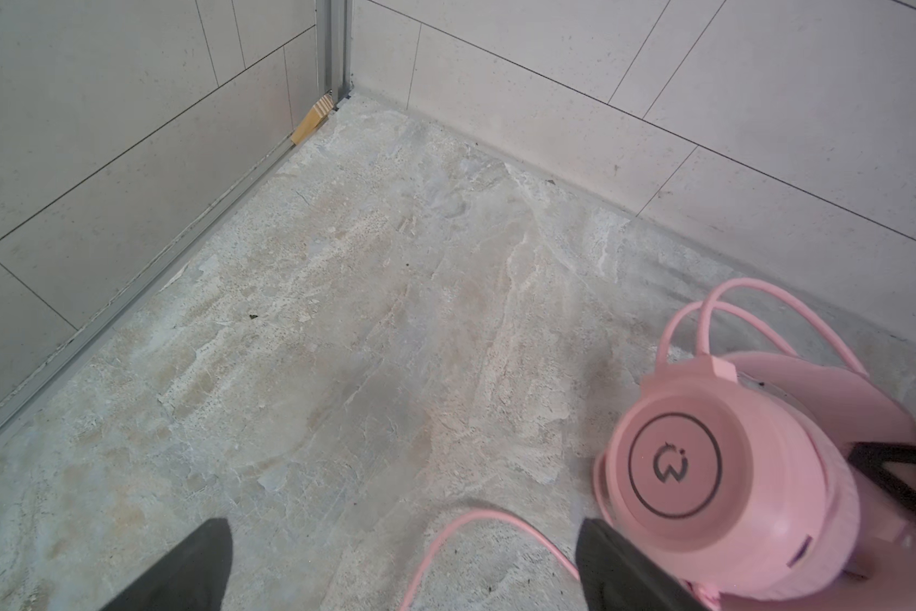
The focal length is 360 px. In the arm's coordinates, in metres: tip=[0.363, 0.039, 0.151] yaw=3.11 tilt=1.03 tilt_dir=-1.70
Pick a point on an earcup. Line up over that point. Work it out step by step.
Earcup: at (691, 465)
Going straight down, the gripper lands at: (359, 558)
Error right in the image ≈ 0.157 m
Error up in the image ≈ 0.035 m
Image right, in the arm's axes = (cos(yaw), sin(yaw)) = (cos(3.11), sin(3.11)) = (-1.000, 0.032)
Image up, in the arm's axes = (-sin(yaw), cos(yaw)) = (-0.032, -1.000)
Move = error right · image right + error up · image up = 0.157 · (-1.000, 0.032) + 0.035 · (-0.032, -1.000) = (-0.158, -0.030) m
Goal = tip + move = (0.363, 0.039) + (-0.158, -0.030) = (0.205, 0.009) m
Distance to move = √((-0.158)² + (-0.030)²) = 0.161 m
Already lined up (within 0.02 m)? 0.161 ≥ 0.02, so no
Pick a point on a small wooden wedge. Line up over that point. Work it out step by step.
Small wooden wedge: at (314, 118)
Going straight down, the gripper lands at: (359, 558)
Error right in the image ≈ -0.075 m
Error up in the image ≈ 0.395 m
Image right, in the arm's axes = (cos(yaw), sin(yaw)) = (cos(3.11), sin(3.11)) = (-1.000, 0.032)
Image up, in the arm's axes = (-sin(yaw), cos(yaw)) = (-0.032, -1.000)
Move = error right · image right + error up · image up = -0.075 · (-1.000, 0.032) + 0.395 · (-0.032, -1.000) = (0.062, -0.397) m
Goal = tip + move = (0.363, 0.039) + (0.062, -0.397) = (0.425, -0.358) m
Distance to move = √(0.062² + (-0.397)²) = 0.402 m
Already lined up (within 0.02 m)? 0.402 ≥ 0.02, so no
